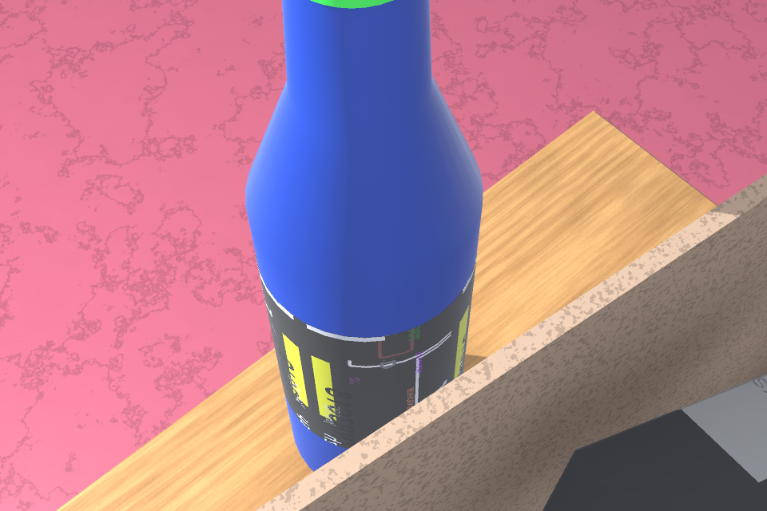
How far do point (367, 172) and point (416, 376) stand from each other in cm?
8.4

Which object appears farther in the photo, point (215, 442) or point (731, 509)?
point (215, 442)

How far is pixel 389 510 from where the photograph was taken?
0.220 meters

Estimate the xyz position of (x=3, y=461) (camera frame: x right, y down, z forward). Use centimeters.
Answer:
(-49.8, 27.1, 137.6)

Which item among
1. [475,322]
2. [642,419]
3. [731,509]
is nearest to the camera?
[731,509]

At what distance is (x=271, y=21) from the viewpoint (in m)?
1.809

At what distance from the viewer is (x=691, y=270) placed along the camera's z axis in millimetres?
227

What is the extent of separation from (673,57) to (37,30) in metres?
1.081

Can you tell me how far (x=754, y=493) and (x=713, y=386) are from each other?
0.120 m

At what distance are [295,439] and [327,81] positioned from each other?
7.45 inches

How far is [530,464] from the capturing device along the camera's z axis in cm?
26.4

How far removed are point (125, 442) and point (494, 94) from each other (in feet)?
2.620

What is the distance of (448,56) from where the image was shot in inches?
69.30

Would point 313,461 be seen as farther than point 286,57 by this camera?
Yes

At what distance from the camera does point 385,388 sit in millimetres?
293

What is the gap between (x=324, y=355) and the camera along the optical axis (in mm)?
281

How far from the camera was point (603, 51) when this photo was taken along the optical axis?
176.2 cm

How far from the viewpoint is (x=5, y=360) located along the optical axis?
1458mm

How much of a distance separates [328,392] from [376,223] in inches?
3.13

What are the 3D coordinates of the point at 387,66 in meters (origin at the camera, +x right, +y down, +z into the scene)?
(0.001, -0.037, 0.208)

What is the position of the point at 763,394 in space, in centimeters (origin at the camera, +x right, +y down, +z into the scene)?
(9.1, 3.3, 25.0)

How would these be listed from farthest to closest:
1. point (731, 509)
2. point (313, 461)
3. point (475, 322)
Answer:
point (475, 322), point (313, 461), point (731, 509)
